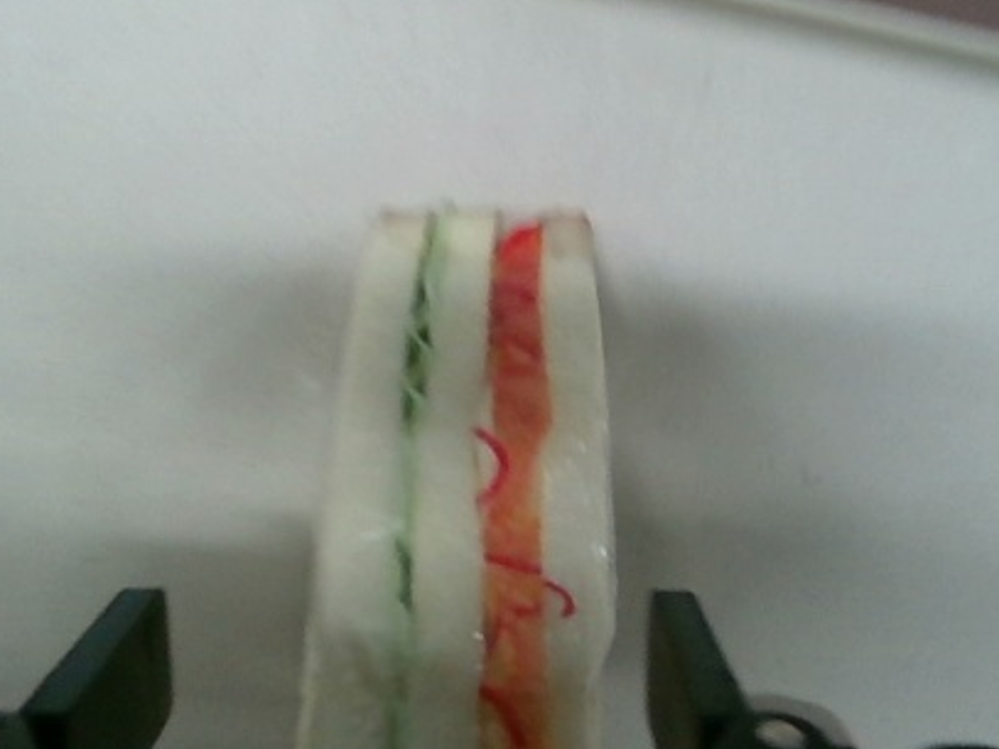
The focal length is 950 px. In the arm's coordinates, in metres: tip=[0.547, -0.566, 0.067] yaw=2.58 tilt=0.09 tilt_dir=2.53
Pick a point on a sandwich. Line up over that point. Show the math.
Sandwich: at (460, 546)
Spot straight below the gripper: (414, 614)
Gap right in the picture ≈ 0.007 m
Gap up in the picture ≈ 0.019 m
Picture right, in the arm's axes = (cos(yaw), sin(yaw)) = (cos(2.58), sin(2.58)) = (-0.846, 0.533)
Picture up, in the arm's axes = (-sin(yaw), cos(yaw)) = (-0.533, -0.846)
Move = gap right × picture right + gap up × picture up = 0.007 × (-0.846, 0.533) + 0.019 × (-0.533, -0.846) = (-0.016, -0.012) m
Goal = tip + move = (0.547, -0.566) + (-0.016, -0.012) = (0.531, -0.578) m
Length of the move = √((-0.016)² + (-0.012)²) = 0.02000 m
Lined up before the move (within 0.02 m)? 0.02000 ≥ 0.02, so no
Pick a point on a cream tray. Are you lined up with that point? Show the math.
Cream tray: at (15, 200)
Spot straight below the gripper: (414, 614)
Gap right in the picture ≈ -0.081 m
Gap up in the picture ≈ 0.069 m
Picture right, in the arm's axes = (cos(yaw), sin(yaw)) = (cos(2.58), sin(2.58)) = (-0.846, 0.533)
Picture up, in the arm's axes = (-sin(yaw), cos(yaw)) = (-0.533, -0.846)
Move = gap right × picture right + gap up × picture up = -0.081 × (-0.846, 0.533) + 0.069 × (-0.533, -0.846) = (0.032, -0.102) m
Goal = tip + move = (0.547, -0.566) + (0.032, -0.102) = (0.579, -0.668) m
Length of the move = √(0.032² + (-0.102)²) = 0.107 m
Lined up (within 0.02 m)? 0.107 ≥ 0.02, so no
